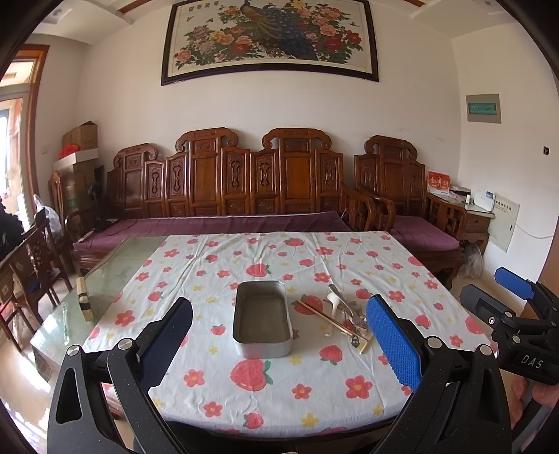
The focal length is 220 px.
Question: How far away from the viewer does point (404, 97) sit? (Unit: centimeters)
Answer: About 134.1 centimeters.

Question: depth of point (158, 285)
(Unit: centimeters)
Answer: Its depth is about 61.2 centimeters.

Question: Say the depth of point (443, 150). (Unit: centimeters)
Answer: Depth: 149.5 centimeters.

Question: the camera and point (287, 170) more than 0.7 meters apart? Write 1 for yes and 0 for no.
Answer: 1

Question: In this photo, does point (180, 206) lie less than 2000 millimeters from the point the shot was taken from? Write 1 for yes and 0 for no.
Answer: 1

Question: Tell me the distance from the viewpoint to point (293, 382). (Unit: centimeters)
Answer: It's 34.4 centimeters away.

